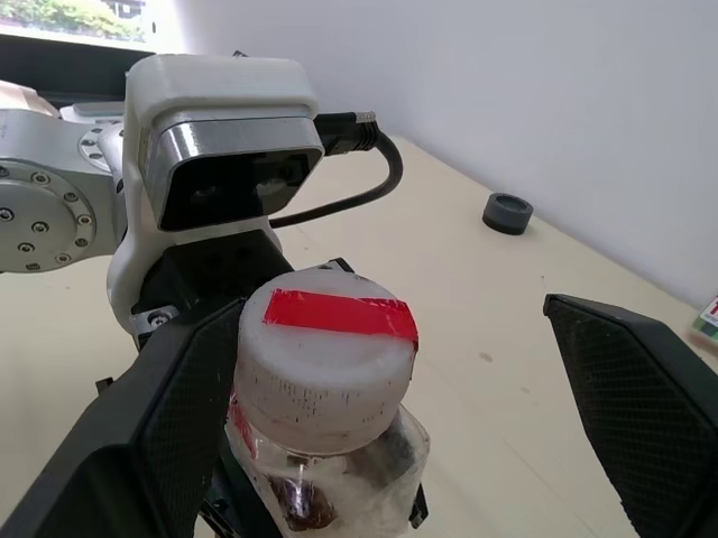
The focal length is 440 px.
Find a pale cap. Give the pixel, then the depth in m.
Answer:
(327, 359), 0.092 m

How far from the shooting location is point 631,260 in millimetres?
598

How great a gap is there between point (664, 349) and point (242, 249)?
12.2 centimetres

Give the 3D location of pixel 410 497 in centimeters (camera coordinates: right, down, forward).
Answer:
(1.5, 6.1, 11.9)

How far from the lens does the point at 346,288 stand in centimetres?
10.6

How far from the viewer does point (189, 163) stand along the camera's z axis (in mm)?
99

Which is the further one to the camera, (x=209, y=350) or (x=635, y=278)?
(x=635, y=278)

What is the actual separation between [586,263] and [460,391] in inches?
13.51

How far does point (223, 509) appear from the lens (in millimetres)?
116

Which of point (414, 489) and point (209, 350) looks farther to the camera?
point (414, 489)

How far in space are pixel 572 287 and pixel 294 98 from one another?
49.5 centimetres

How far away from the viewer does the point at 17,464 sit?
9.08 inches

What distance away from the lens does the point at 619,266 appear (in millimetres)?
597

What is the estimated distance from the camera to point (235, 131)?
0.346 ft

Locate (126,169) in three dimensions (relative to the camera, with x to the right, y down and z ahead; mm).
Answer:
(-64, -28, 123)

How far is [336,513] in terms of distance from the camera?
0.107 metres

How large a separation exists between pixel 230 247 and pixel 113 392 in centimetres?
9.1

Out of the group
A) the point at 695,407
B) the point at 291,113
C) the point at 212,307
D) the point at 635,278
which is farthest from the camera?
the point at 635,278
